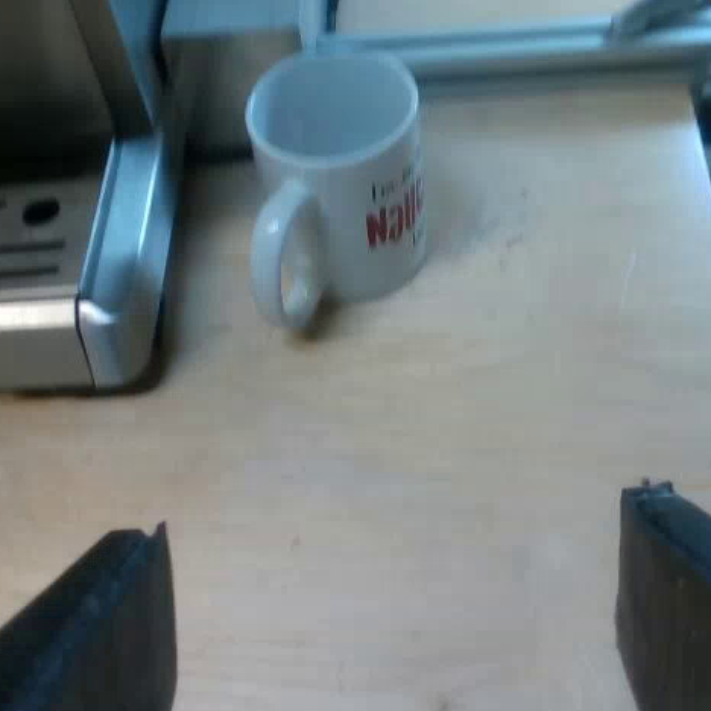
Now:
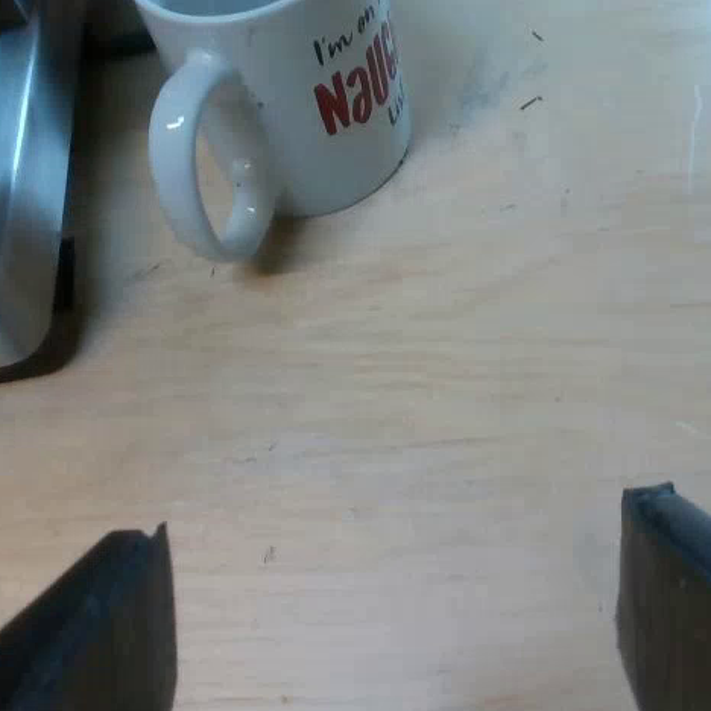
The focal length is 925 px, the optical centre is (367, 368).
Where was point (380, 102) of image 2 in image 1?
[408, 229]
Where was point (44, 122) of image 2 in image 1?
[160, 208]
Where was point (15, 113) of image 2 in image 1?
[142, 201]
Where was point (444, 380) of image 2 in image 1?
[435, 433]
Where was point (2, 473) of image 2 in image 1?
[99, 464]
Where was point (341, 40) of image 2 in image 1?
[389, 185]
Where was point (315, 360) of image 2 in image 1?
[341, 408]
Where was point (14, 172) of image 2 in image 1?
[140, 243]
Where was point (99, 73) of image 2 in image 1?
[189, 172]
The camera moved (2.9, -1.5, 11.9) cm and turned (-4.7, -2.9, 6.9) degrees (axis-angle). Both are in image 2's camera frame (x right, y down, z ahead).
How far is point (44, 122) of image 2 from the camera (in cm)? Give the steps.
Same point in image 1: (160, 208)
Lens distortion: small
With the camera's turn undone = (160, 208) rotated by (4.7, 2.9, -6.9) degrees = (183, 154)
Parallax in x = 183 − 44 = 139 px
Pixels from centre = 183 − 367 = -184 px
Depth = (focal length × move right − pixels from centre × move ahead) ÷ parallax = (925 × 2.9 − (-184) × 11.9) ÷ 139 = (2682.5 − (-2189.6)) ÷ 139 = 4872.1 ÷ 139 = 35.1 cm
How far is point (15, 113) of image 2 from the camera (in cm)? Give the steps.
Same point in image 1: (142, 201)
Lens distortion: small
With the camera's turn undone = (142, 201) rotated by (4.7, 2.9, -6.9) degrees = (165, 150)
Parallax in x = 165 − 15 = 150 px
Pixels from centre = 165 − 367 = -202 px
Depth = (focal length × move right − pixels from centre × move ahead) ÷ parallax = (925 × 2.9 − (-202) × 11.9) ÷ 150 = (2682.5 − (-2403.8)) ÷ 150 = 5086.3 ÷ 150 = 33.9 cm
